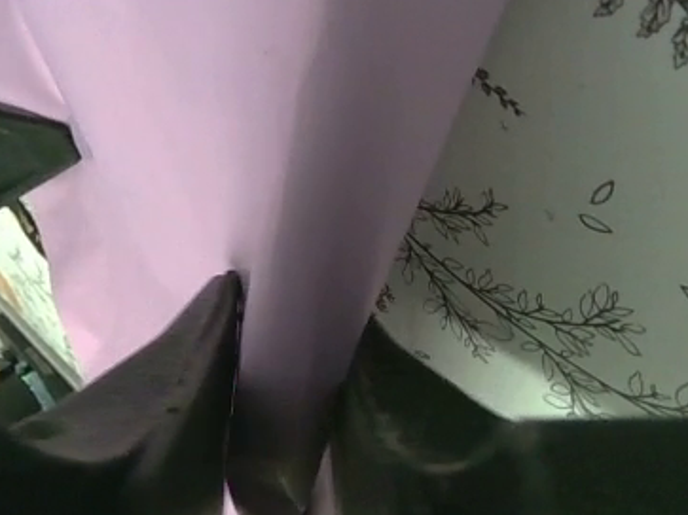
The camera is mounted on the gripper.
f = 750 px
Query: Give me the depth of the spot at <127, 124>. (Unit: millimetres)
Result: 177 millimetres.
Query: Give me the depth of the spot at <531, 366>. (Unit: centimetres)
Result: It's 13.3 centimetres away.
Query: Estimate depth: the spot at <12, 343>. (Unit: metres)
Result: About 0.591 metres.
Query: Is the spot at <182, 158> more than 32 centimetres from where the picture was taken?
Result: No
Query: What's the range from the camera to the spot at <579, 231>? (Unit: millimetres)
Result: It's about 109 millimetres away.
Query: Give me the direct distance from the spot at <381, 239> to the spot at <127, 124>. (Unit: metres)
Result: Roughly 0.089 metres.
